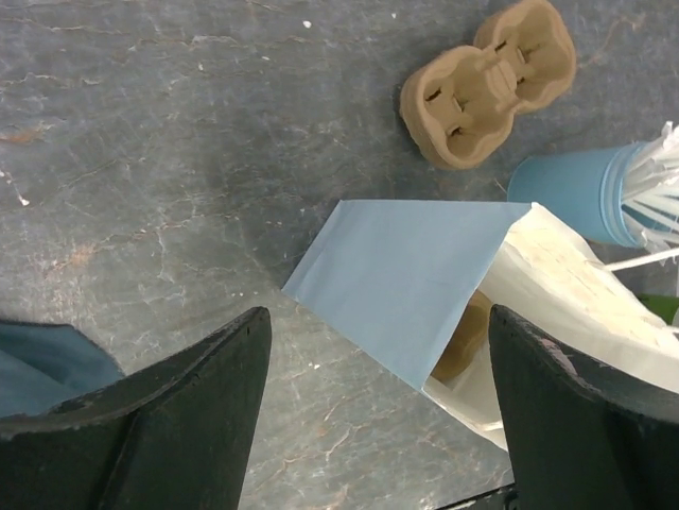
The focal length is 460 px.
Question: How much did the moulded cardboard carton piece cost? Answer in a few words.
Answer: Can't tell from the photo.

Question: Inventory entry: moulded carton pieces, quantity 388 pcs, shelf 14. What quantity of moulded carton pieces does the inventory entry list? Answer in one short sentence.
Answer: The entry lists 388 pcs.

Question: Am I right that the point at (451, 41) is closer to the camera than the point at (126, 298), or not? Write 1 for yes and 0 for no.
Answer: 0

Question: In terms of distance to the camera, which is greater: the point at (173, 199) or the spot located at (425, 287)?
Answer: The more distant is the point at (173, 199).

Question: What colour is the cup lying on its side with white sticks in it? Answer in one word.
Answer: Blue

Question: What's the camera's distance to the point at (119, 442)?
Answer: 2.6 inches from the camera.

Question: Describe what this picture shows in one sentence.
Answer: Two dark gripper fingers reach over a marbled grey surface towards an open bag-like object with a blue-grey flap and a pale inside, with a brown moulded carton piece, a tipped cup of white sticks and a dark blue cloth nearby.

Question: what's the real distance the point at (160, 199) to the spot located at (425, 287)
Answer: Around 10.5 inches.

